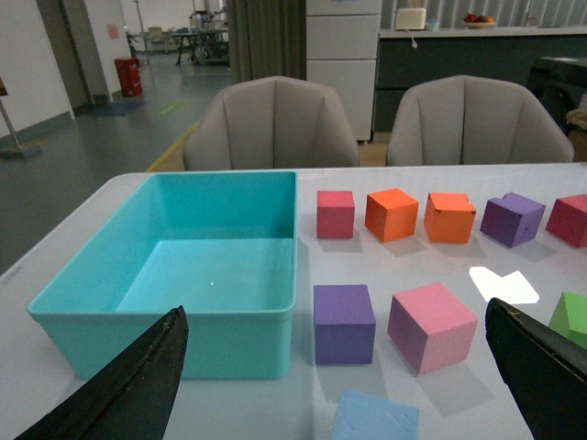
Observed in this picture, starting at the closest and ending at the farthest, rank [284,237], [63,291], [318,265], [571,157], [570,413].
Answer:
[570,413]
[63,291]
[318,265]
[284,237]
[571,157]

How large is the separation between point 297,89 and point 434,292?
2.705ft

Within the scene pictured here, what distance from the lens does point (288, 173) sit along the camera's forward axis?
576 millimetres

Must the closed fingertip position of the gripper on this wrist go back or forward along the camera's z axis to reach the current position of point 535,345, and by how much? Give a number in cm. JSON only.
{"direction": "back", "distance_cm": 2.1}

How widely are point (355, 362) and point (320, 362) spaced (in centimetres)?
3.6

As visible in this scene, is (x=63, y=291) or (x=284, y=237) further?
(x=284, y=237)

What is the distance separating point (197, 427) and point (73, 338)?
0.137 m

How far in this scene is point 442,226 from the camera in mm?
559

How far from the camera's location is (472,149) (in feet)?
3.527

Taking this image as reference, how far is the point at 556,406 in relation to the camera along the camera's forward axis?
3.03 inches

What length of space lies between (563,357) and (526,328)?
1.0 centimetres

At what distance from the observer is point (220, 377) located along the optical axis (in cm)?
36.1

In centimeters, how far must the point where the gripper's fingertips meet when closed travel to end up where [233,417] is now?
28.7

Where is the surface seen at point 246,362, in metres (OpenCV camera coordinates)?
(-0.045, 0.130, 0.346)

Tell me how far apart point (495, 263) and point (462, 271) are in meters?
0.058

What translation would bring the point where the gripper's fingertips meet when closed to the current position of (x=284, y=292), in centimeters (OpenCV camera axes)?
(-2.0, 6.8, 38.3)

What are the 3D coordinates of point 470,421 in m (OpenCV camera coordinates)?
(0.159, 0.177, 0.327)

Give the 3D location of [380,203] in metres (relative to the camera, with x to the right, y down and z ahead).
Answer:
(0.133, -0.033, 0.563)

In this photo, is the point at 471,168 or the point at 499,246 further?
the point at 471,168

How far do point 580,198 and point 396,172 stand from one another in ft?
1.154

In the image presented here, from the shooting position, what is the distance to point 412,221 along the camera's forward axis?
58.1cm

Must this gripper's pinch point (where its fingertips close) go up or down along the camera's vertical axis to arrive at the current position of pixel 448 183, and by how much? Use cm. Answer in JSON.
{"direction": "up", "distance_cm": 11.0}

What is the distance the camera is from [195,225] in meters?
0.620

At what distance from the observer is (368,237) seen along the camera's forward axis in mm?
599

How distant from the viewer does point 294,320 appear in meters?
0.440

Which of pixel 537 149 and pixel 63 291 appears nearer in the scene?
pixel 63 291

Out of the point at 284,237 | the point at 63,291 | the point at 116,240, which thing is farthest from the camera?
the point at 284,237
